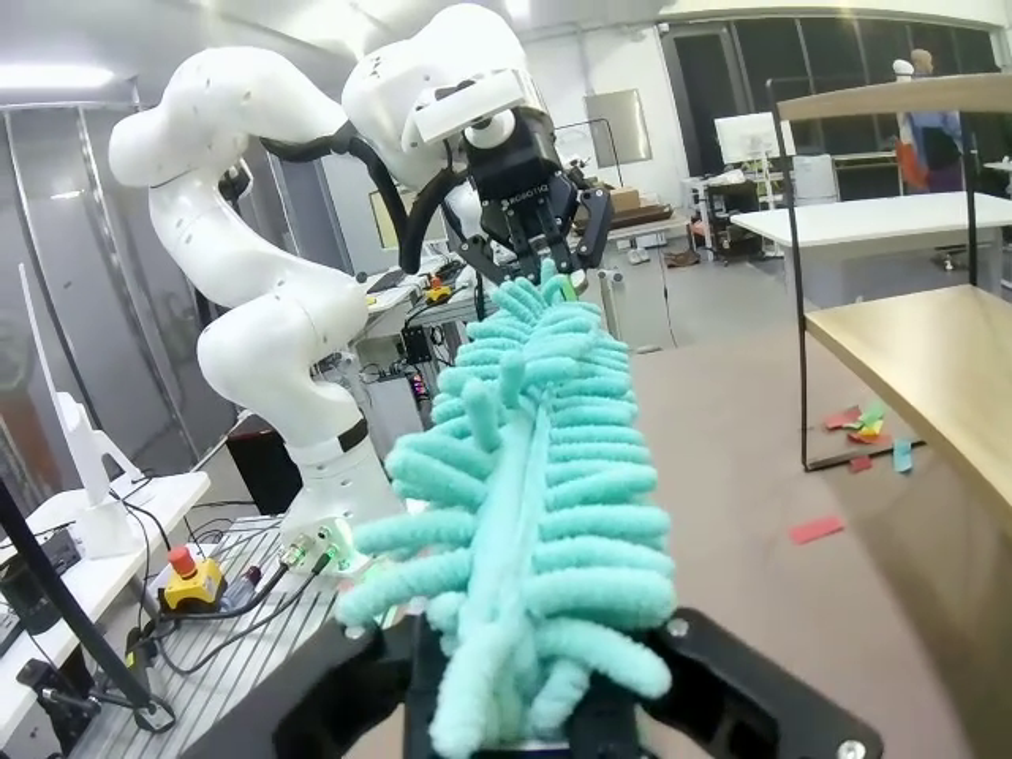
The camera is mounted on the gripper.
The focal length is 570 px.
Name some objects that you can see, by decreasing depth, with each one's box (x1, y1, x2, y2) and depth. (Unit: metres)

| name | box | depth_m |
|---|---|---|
| white monitor | [715, 112, 795, 164] | 4.715 |
| white table | [356, 256, 446, 342] | 2.418 |
| cardboard box | [610, 187, 640, 213] | 2.162 |
| white table | [731, 191, 1012, 305] | 1.368 |
| white table | [0, 473, 210, 746] | 0.674 |
| red paper piece | [824, 406, 862, 430] | 0.558 |
| green paper piece | [855, 398, 886, 429] | 0.550 |
| blue paper piece | [893, 440, 914, 474] | 0.464 |
| red paper piece | [789, 517, 844, 546] | 0.428 |
| wooden shelf | [806, 285, 1012, 534] | 0.311 |

